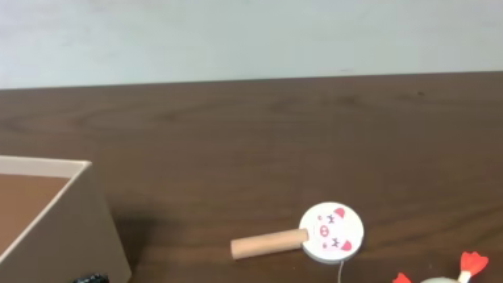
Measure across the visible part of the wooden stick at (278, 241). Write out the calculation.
True size ≈ 5.7 cm
Opposite edges: (232, 250), (307, 237)
Apparent size = √((307 - 232)² + (250 - 237)²) = 76 px
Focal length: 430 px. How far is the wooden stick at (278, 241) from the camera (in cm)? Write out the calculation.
Depth = focal length × true size / apparent size = 430 × 5.7 / 76 = 32.2 cm
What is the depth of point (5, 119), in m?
0.53
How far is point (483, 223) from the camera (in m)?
0.36
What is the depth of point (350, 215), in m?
0.34
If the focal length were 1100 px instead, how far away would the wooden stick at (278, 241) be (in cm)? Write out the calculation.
Depth = focal length × true size / apparent size = 1100 × 5.7 / 76 = 82.5 cm
